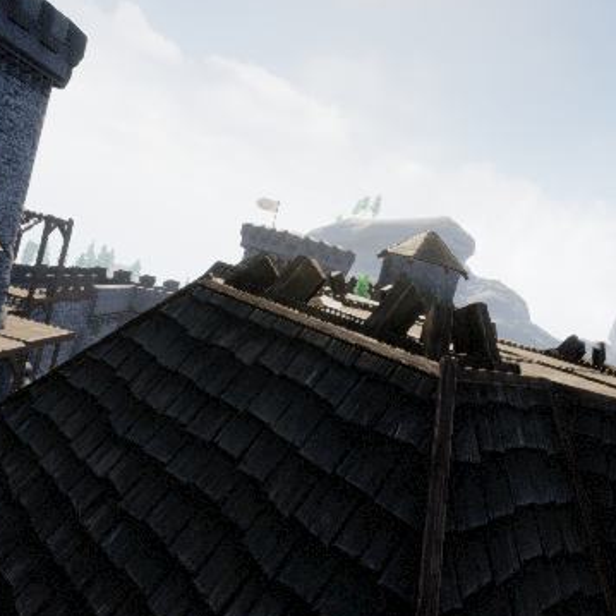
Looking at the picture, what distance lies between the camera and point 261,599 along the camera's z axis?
2.89 meters

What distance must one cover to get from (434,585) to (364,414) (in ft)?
3.60

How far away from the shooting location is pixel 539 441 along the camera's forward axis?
3.73 metres

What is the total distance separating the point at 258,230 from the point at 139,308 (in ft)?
63.4

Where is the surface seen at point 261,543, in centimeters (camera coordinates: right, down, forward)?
(-24, 132, 310)

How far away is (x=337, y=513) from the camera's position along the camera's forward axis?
2996 mm

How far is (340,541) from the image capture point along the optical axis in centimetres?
287

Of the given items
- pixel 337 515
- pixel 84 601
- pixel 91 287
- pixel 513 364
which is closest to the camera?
pixel 337 515

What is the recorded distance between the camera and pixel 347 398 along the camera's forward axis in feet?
11.5

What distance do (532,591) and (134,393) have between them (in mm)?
3294

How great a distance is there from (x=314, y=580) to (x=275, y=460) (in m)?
0.83

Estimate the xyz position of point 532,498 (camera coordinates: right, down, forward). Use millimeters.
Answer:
(1460, 1232, 3404)

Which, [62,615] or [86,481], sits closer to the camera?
[62,615]

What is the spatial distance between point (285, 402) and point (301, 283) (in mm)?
1489

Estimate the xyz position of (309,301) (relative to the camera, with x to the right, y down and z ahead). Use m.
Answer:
(0.05, -0.07, 5.97)

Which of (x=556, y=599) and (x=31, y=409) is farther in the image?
(x=31, y=409)

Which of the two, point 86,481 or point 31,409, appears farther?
point 31,409

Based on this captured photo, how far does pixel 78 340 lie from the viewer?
169ft

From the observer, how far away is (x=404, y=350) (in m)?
3.52

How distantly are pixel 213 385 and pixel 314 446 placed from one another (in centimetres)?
120

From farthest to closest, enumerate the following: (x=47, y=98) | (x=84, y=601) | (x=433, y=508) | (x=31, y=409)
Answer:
(x=47, y=98) > (x=31, y=409) > (x=84, y=601) > (x=433, y=508)

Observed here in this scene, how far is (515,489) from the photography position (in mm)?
3319

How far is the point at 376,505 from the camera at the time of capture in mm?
2921
